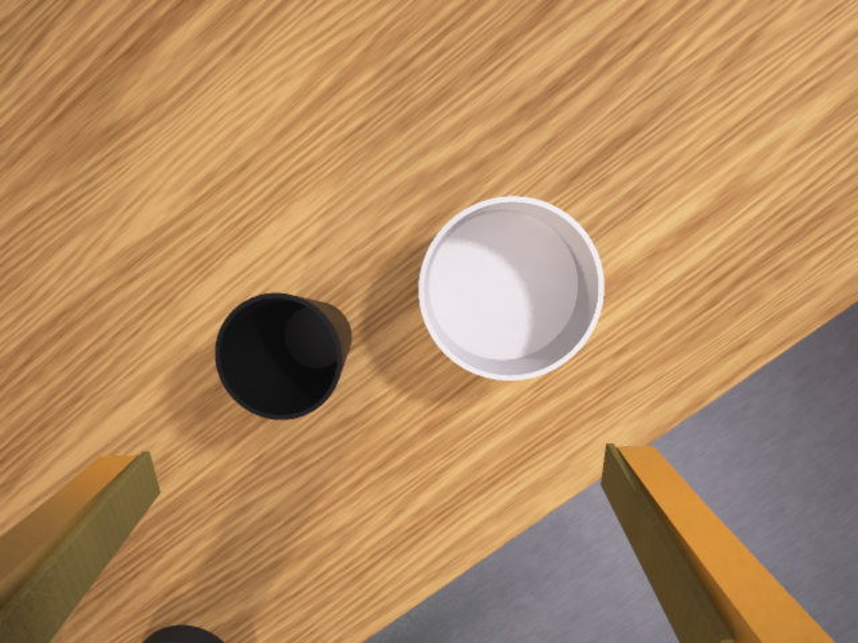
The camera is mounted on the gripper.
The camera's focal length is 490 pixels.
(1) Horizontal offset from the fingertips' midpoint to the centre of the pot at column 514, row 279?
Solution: Roughly 0.05 metres.
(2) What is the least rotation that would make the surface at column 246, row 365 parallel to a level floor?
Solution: Roughly 82 degrees.
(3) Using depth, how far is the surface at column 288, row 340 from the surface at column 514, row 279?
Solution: Roughly 0.17 metres.
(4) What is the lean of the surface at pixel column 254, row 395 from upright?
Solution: Roughly 8 degrees.
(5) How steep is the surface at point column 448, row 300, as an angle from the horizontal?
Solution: Roughly 0 degrees.
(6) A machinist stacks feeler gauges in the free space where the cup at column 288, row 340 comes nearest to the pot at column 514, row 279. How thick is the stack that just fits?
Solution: Roughly 0.05 metres.
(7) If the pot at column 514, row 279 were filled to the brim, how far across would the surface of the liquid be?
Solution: Roughly 0.11 metres.
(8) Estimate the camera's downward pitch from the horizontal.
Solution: Roughly 83 degrees.
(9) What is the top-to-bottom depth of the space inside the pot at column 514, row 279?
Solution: Roughly 0.04 metres.
